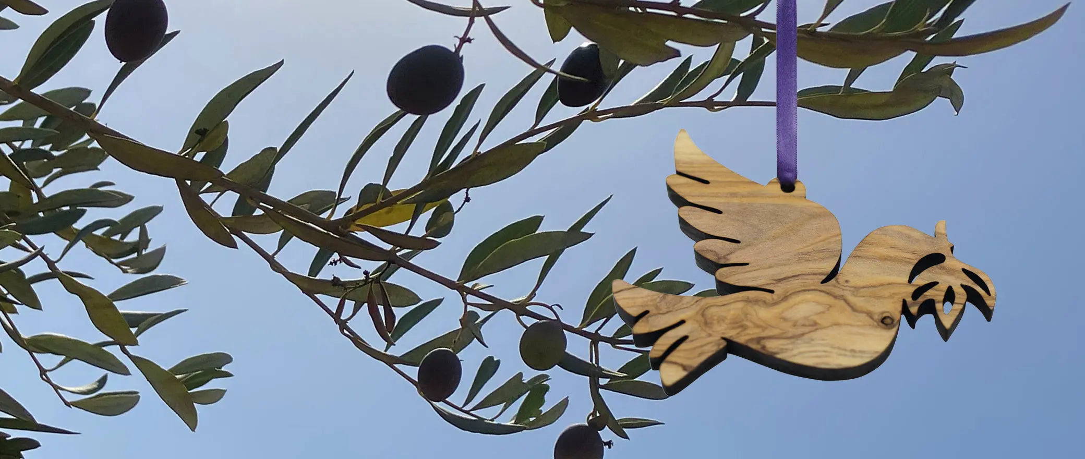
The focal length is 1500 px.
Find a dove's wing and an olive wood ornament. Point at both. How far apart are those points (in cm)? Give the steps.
Dove's wing: at (750, 226), depth ≈ 36.4 cm
Olive wood ornament: at (791, 284), depth ≈ 34.7 cm
Gap across the image ≈ 1.5 cm
Depth gap = 36.4 − 34.7 = 1.7 cm
Distance = √(gap across the image² + depth gap²) = √(1.5² + 1.7²) = 2.3 cm
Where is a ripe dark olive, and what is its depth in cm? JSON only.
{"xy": [425, 80], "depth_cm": 38.9}
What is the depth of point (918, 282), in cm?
35.6
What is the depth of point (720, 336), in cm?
33.0
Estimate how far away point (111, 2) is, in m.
0.41
